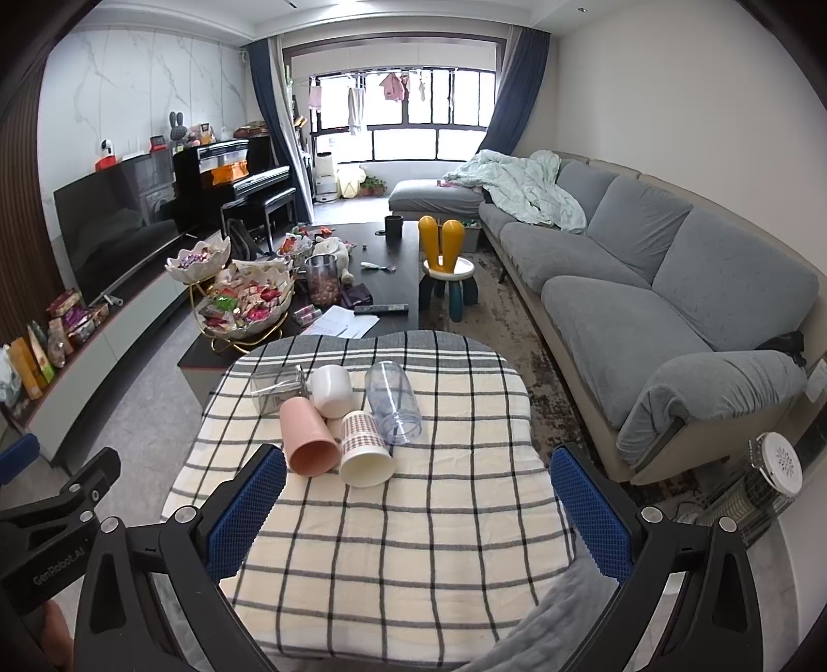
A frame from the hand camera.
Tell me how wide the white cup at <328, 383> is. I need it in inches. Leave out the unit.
2.6
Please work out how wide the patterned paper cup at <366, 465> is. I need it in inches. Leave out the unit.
2.3
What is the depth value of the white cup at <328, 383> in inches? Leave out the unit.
19.0
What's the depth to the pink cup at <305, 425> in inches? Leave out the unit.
16.2
